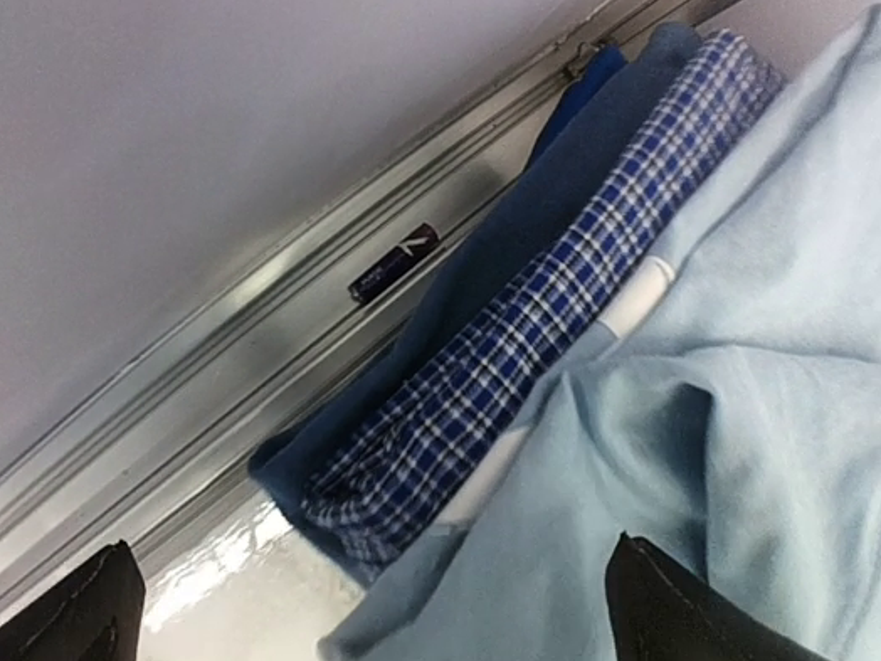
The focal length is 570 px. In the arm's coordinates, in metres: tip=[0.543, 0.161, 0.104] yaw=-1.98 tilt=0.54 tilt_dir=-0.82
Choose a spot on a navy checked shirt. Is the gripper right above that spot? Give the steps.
Navy checked shirt: pixel (402, 465)
Going straight down, the gripper lands at: (351, 541)
Gap right in the image ≈ 0.010 m
Gap up in the image ≈ 0.019 m
Image right, in the arm's axes = (cos(yaw), sin(yaw)) = (cos(-1.98), sin(-1.98)) = (-0.398, -0.917)
Image up, in the arm's axes = (-sin(yaw), cos(yaw)) = (0.917, -0.398)
Move = gap right × image right + gap up × image up = 0.010 × (-0.398, -0.917) + 0.019 × (0.917, -0.398) = (0.013, -0.017) m
New position = tip + move = (0.543, 0.161) + (0.013, -0.017) = (0.556, 0.144) m
Distance to move = √(0.013² + (-0.017)²) = 0.021 m
Lined up (within 0.02 m)? 0.021 ≥ 0.02, so no
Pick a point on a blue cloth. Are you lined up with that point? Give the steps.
Blue cloth: pixel (548, 195)
Going straight down, the gripper lands at: (351, 541)
Gap right in the image ≈ 0.058 m
Gap up in the image ≈ 0.081 m
Image right, in the arm's axes = (cos(yaw), sin(yaw)) = (cos(-1.98), sin(-1.98)) = (-0.398, -0.917)
Image up, in the arm's axes = (-sin(yaw), cos(yaw)) = (0.917, -0.398)
Move = gap right × image right + gap up × image up = 0.058 × (-0.398, -0.917) + 0.081 × (0.917, -0.398) = (0.051, -0.085) m
New position = tip + move = (0.543, 0.161) + (0.051, -0.085) = (0.594, 0.076) m
Distance to move = √(0.051² + (-0.085)²) = 0.099 m
Lined up (within 0.02 m)? 0.099 ≥ 0.02, so no
